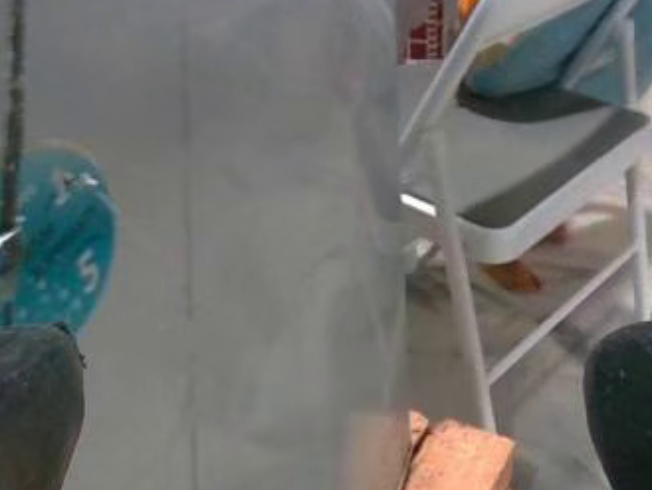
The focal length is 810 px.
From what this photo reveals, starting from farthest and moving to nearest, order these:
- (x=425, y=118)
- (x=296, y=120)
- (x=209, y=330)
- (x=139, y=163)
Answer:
(x=425, y=118)
(x=296, y=120)
(x=209, y=330)
(x=139, y=163)

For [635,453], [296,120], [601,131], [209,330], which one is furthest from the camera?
[601,131]

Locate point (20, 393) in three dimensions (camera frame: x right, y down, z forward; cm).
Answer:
(-3.0, 1.5, 7.7)

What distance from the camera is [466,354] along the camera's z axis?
0.937 metres

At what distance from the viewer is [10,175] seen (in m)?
0.253

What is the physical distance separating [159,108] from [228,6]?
2.91 inches

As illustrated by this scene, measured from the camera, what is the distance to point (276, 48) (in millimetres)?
429

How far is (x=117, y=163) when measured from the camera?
0.303 m

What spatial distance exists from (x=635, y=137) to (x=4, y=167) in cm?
92.7

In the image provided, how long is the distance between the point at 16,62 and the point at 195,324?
157 millimetres

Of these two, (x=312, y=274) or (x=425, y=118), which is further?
(x=425, y=118)

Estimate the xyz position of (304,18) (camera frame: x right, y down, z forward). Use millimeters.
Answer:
(-13, -125, 463)

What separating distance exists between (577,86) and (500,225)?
358 millimetres

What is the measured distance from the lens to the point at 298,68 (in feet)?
1.507

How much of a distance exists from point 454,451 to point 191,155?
0.615 metres

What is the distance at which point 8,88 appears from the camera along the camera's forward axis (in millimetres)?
248

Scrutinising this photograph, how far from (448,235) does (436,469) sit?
9.89 inches

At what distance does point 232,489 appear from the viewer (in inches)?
16.84

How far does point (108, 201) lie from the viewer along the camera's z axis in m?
0.300

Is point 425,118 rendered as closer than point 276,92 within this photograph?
No

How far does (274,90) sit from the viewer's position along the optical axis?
1.413ft

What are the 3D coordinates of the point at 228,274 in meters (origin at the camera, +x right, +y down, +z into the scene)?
(-0.048, 0.015, 0.398)

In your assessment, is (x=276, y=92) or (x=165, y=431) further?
(x=276, y=92)
